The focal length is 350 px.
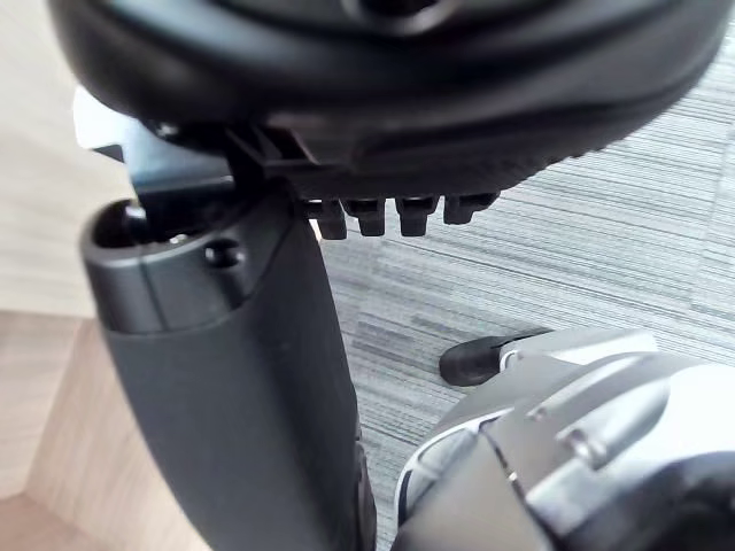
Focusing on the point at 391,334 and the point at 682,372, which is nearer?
the point at 682,372

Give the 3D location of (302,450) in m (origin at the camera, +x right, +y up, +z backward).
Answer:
(-0.012, -0.028, -0.058)

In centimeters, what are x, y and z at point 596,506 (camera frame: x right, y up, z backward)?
(5.3, -5.4, -8.2)

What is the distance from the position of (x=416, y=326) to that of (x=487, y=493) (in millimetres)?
520

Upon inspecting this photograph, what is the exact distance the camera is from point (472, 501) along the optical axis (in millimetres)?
67

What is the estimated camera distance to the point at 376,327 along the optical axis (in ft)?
1.946

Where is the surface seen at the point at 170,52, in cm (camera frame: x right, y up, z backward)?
(-2.4, 2.6, -4.0)

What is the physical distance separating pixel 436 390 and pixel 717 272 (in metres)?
0.462

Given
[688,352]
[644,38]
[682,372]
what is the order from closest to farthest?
[644,38] → [682,372] → [688,352]

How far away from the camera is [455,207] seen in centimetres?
10.4

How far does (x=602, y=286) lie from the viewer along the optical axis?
54.5 cm

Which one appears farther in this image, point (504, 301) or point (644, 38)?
point (504, 301)

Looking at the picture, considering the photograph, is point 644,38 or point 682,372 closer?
point 644,38

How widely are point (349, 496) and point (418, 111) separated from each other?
0.073 metres

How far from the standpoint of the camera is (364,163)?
59 millimetres

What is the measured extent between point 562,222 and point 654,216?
0.448ft

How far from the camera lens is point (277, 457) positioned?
0.056 meters

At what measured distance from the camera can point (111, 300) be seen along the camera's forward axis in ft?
0.147

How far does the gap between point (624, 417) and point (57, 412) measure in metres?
0.805

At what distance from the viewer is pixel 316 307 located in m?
0.064

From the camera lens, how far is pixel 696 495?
0.080 meters

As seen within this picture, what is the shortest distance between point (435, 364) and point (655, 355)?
477mm

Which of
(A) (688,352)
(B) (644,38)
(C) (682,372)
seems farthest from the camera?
(A) (688,352)
